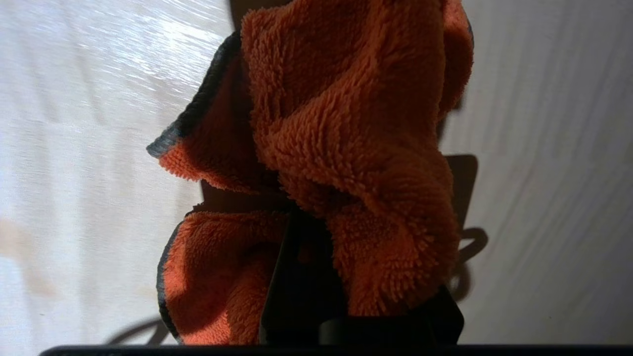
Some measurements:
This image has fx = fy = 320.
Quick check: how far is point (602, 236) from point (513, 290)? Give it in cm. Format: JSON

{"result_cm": 5.3}

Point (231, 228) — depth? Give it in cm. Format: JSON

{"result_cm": 12.0}

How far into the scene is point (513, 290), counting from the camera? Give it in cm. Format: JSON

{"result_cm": 18.6}

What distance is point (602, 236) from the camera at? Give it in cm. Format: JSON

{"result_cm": 16.6}

